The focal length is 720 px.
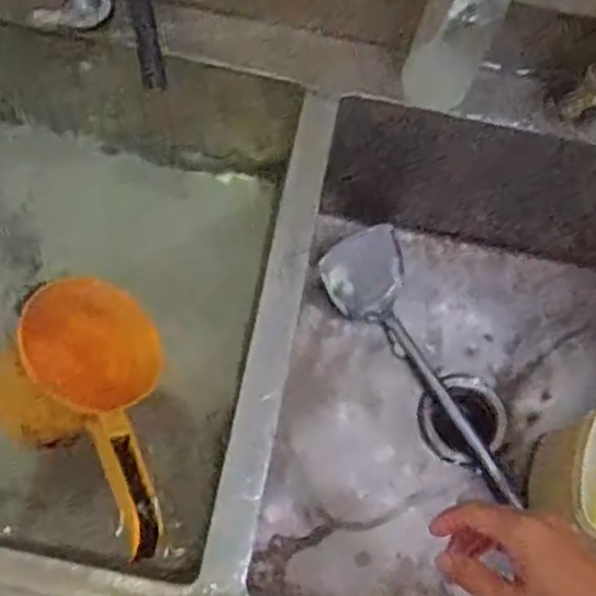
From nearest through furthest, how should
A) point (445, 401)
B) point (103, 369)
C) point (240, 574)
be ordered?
point (240, 574), point (103, 369), point (445, 401)

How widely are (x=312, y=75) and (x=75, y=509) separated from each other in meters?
0.534

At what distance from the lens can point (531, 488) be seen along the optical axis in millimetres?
889

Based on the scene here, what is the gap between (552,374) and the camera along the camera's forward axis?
3.228 feet

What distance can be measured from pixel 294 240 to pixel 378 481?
376 mm

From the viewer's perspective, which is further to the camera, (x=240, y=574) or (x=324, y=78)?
(x=324, y=78)

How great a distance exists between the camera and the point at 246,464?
62.0cm

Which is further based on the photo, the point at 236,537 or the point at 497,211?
the point at 497,211

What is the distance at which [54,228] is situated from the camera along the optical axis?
731mm

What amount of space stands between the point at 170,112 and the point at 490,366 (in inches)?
20.76

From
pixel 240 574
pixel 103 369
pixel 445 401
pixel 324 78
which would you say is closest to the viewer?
pixel 240 574

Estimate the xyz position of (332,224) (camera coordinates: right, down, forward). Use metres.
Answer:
(0.046, -0.101, 0.992)

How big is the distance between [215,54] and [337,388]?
1.445ft

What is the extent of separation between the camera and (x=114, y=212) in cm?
76.4

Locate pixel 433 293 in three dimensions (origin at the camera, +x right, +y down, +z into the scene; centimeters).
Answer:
(18.3, -0.6, 98.8)

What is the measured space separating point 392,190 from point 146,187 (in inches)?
13.62

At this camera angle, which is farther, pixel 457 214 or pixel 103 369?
pixel 457 214

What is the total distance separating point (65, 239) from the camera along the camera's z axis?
734 mm

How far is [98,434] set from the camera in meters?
0.642

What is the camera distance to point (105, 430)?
0.644m

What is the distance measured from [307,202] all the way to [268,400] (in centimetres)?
19.7

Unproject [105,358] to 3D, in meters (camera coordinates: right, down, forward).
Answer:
(-0.192, 0.060, 0.720)

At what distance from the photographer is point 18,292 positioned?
27.69 inches
